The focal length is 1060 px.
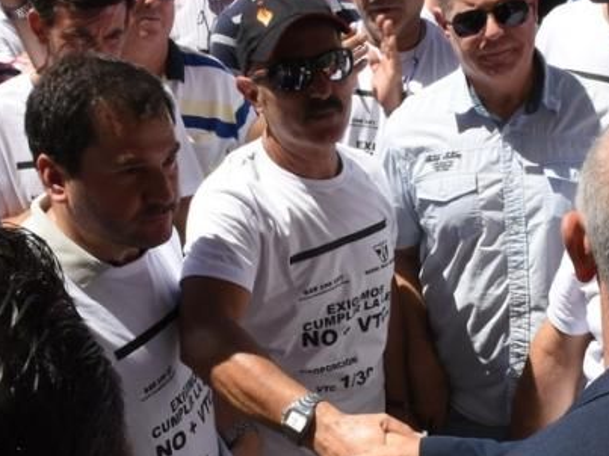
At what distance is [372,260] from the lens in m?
3.01

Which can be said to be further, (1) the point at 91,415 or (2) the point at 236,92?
(2) the point at 236,92

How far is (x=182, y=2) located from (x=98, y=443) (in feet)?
17.8

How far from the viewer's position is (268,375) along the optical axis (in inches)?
95.0

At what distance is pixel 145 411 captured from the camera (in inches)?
96.9

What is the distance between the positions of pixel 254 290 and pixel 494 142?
3.14 feet

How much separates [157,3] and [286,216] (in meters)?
1.92

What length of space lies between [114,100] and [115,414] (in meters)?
1.45

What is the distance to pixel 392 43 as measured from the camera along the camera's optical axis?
4.43 m

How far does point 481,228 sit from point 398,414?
661 mm

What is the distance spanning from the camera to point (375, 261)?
9.92ft

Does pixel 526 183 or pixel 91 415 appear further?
pixel 526 183

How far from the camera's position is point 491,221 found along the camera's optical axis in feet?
10.5

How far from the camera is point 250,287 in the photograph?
8.91 ft

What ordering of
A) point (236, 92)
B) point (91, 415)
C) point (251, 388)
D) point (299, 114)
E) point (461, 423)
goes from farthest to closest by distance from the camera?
point (236, 92) → point (461, 423) → point (299, 114) → point (251, 388) → point (91, 415)

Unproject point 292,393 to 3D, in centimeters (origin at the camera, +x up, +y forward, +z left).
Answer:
(-37, 237, 3)

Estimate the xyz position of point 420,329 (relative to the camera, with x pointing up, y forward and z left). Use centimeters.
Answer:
(-33, 335, -37)

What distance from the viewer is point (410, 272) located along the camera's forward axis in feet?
11.1

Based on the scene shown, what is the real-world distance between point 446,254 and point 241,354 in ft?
3.39

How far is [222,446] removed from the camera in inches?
110

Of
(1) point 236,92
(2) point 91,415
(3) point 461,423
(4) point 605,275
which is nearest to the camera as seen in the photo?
(2) point 91,415

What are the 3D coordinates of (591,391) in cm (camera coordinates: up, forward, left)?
(-24, 149, -42)

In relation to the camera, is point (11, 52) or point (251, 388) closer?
point (251, 388)
